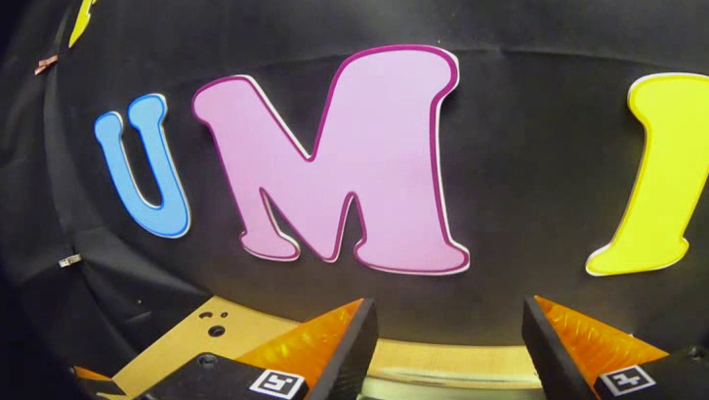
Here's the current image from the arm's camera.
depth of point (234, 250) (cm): 53.1
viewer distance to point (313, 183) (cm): 37.0
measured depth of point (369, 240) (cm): 38.9
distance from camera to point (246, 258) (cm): 53.2
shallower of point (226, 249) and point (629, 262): point (629, 262)
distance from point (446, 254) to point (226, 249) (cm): 39.9
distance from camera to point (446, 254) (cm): 36.1
